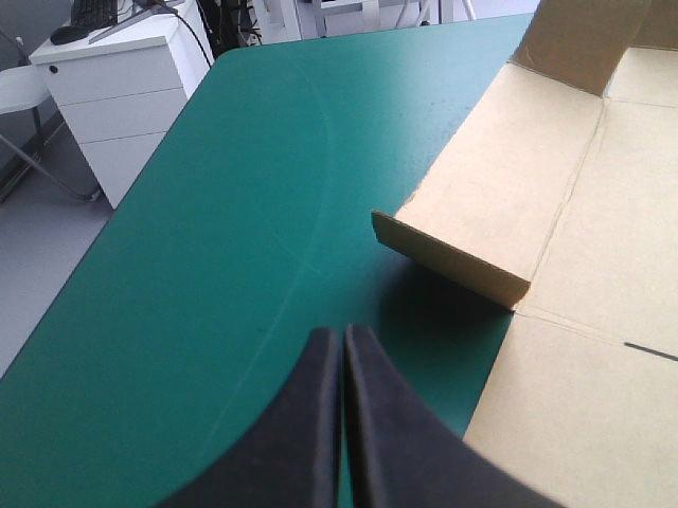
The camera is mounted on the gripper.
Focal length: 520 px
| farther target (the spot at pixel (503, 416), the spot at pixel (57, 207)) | The spot at pixel (57, 207). |
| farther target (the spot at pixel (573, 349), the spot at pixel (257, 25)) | The spot at pixel (257, 25). |
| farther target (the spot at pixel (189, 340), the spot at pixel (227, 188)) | The spot at pixel (227, 188). |
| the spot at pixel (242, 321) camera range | 0.357 m. |
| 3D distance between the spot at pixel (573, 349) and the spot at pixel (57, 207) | 2.161 m. |
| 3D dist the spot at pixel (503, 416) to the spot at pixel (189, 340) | 0.202 m. |
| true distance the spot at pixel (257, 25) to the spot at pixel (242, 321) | 2.383 m. |
